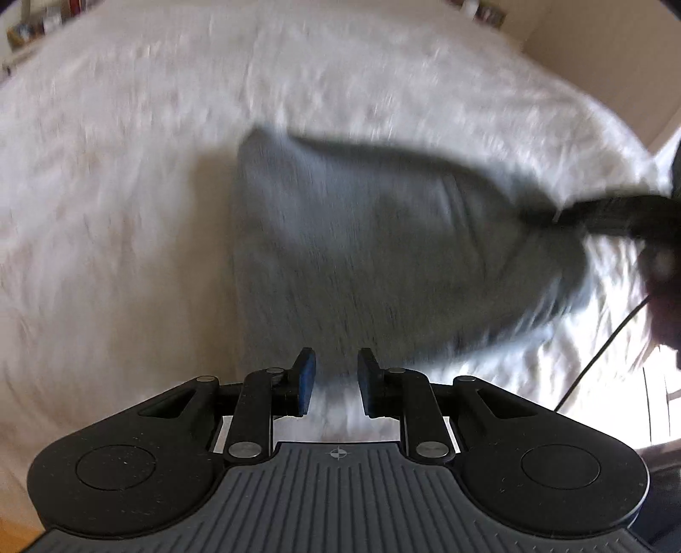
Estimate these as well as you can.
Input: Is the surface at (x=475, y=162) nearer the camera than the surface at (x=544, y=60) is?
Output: Yes.
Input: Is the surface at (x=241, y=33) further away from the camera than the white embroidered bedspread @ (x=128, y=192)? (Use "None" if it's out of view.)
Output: Yes.
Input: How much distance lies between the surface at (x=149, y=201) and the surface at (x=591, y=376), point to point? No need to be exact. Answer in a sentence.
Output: The distance is about 500 millimetres.
